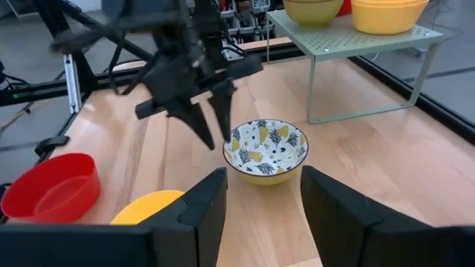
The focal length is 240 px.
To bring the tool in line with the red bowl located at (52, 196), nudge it left.
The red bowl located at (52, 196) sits 0.380 m from the camera.
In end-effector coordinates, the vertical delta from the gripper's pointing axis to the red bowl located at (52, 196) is 0.170 m down.
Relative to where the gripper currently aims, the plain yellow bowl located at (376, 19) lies 0.209 m right and 0.095 m up.
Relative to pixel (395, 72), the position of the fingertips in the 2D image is lower.
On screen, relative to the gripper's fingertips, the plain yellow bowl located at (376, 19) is higher.
